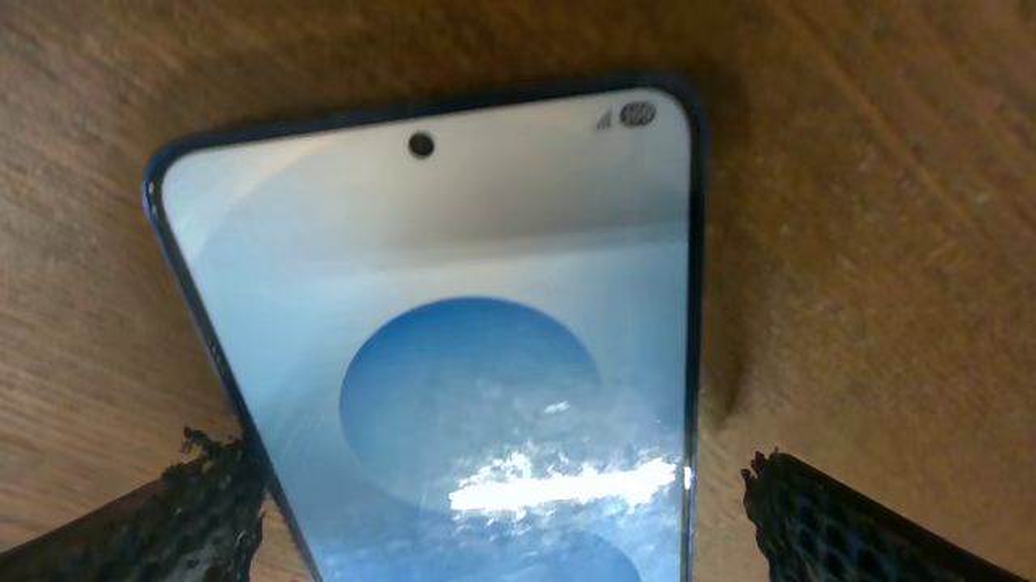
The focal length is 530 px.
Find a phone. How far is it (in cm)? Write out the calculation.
Position in the image: (433, 256)
Endpoints: (199, 328), (698, 328)
Span in the image = 698 - 199 = 499 px
Actual span ≈ 8.1 cm
Distance = focal length · actual span / span in the image = 530 · 8.1 / 499 = 8.6 cm
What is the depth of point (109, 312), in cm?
8.5
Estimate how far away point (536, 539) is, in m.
0.10
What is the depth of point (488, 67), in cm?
7.5
